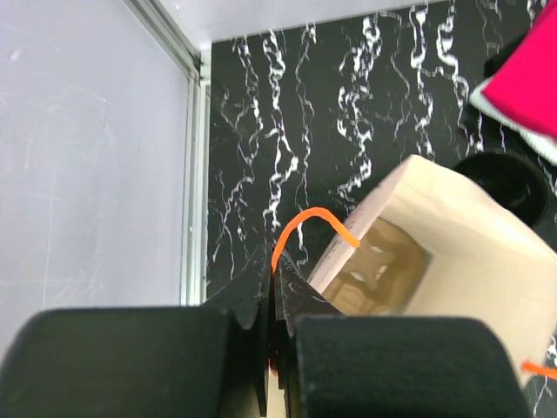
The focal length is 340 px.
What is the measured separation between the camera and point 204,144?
1.864 ft

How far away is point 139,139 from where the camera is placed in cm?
48.0

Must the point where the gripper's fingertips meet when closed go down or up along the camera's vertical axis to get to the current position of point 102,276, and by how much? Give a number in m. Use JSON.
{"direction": "down", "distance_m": 0.056}

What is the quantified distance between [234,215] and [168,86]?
0.811 ft

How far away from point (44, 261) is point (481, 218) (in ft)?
1.226

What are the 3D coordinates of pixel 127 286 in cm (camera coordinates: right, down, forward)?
(-19.6, 9.5, 43.5)

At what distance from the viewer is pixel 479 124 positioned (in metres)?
0.469

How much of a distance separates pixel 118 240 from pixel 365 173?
0.345 m

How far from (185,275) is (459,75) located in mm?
506

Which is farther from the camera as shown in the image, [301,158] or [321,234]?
[301,158]

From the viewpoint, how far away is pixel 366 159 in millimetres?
495

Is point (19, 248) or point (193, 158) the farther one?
point (193, 158)

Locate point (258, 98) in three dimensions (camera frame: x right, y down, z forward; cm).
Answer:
(-3.6, -18.6, 55.6)

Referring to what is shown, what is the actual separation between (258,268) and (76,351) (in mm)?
82

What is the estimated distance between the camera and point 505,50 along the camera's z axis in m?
0.473

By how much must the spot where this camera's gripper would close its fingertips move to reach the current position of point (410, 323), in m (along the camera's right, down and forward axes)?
(0.015, -0.008, -0.115)

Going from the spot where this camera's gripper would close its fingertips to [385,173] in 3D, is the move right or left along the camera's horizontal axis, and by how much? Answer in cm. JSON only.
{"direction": "right", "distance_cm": 15.3}

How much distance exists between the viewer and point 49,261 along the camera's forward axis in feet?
1.074

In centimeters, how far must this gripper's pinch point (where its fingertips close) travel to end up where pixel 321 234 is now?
34.4

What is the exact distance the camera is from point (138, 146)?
477mm

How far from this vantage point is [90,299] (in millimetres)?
373

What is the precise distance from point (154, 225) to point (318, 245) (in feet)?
0.798

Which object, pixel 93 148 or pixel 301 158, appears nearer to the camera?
pixel 93 148

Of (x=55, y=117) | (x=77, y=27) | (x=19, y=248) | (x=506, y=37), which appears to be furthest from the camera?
(x=506, y=37)

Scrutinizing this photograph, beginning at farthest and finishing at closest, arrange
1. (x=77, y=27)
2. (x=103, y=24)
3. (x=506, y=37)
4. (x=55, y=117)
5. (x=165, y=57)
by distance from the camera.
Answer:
(x=165, y=57) → (x=506, y=37) → (x=103, y=24) → (x=77, y=27) → (x=55, y=117)

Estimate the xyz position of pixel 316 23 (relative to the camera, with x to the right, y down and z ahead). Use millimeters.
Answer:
(61, -313, 560)

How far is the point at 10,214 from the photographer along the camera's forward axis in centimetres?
29.3
